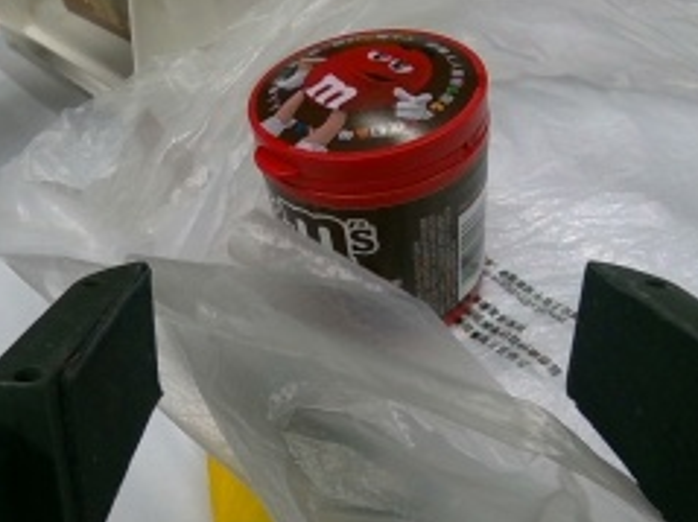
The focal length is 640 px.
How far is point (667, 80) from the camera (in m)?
0.259
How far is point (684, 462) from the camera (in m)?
0.078
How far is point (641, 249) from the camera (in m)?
0.207
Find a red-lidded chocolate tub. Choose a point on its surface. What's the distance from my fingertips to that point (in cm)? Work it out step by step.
Where the fingertips would meet: at (358, 316), depth ≈ 11.2 cm
Red-lidded chocolate tub: at (369, 150), depth ≈ 15.0 cm
Ahead = object depth - fingertip depth = 15.0 - 11.2 = 3.8 cm
Right of the fingertips ≈ 0.6 cm
Down from the fingertips ≈ -3.7 cm
Total distance = sqrt(ahead^2 + right^2 + down^2) = sqrt(3.8^2 + 0.6^2 + (-3.7)^2) = 5.3 cm
